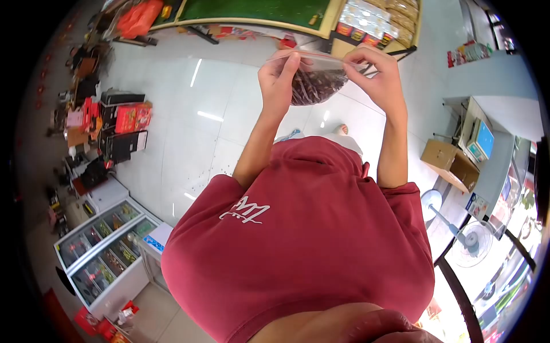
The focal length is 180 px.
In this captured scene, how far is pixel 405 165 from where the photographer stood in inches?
13.30

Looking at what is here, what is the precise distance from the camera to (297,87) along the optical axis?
11.85 inches

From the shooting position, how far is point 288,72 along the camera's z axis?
24.3cm

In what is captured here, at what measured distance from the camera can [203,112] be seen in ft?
5.522

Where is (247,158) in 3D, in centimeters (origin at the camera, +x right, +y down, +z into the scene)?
(-7.3, -4.8, 38.3)

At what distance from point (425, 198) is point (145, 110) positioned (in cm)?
368.9

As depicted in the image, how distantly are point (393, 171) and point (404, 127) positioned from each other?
0.397 feet

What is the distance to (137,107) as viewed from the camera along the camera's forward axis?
166.4cm

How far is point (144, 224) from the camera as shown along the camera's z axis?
2177 mm

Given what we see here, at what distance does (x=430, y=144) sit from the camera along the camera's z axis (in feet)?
4.606

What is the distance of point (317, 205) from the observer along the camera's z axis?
0.318m

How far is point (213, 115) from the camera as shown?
1.685m

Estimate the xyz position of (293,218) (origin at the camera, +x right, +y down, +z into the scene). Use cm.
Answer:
(2.0, 6.2, 28.0)

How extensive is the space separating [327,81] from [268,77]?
0.117 meters

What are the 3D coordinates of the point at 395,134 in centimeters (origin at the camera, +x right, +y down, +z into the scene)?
(21.7, -8.5, 27.4)
